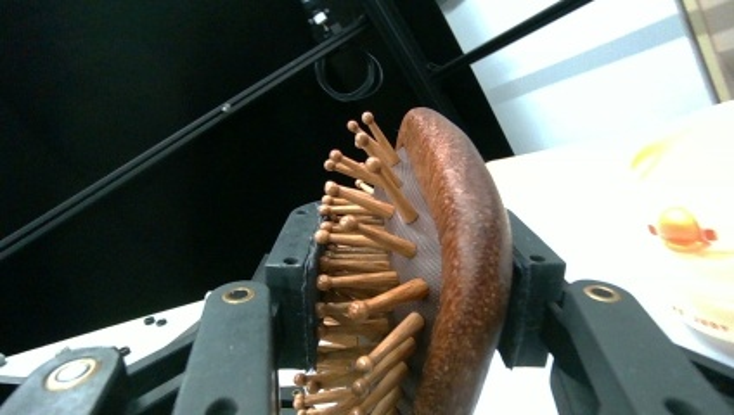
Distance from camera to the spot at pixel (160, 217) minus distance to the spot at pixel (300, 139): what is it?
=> -22.6 centimetres.
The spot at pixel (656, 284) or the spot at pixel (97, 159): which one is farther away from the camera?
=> The spot at pixel (97, 159).
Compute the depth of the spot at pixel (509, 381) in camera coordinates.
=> 25.3 centimetres.
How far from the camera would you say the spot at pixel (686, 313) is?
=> 20.0 centimetres.
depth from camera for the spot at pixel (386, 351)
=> 8.0 centimetres.
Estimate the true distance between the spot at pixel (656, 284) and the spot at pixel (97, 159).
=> 129.8 centimetres.
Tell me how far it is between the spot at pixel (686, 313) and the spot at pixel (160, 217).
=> 125.7 centimetres.
